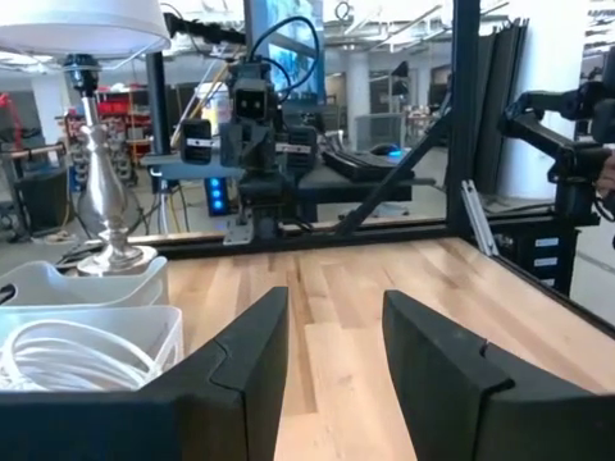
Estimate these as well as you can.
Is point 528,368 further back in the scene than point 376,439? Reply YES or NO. NO.
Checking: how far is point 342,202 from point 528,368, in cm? Measured point to point, point 342,202 and point 528,368 are 89.8 centimeters apart.
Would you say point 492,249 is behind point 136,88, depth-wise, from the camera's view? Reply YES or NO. NO.
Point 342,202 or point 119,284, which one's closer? Between point 119,284 and point 342,202, the lens is nearest to point 119,284.
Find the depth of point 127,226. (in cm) Point 127,226 is at a depth of 67.1 centimeters.
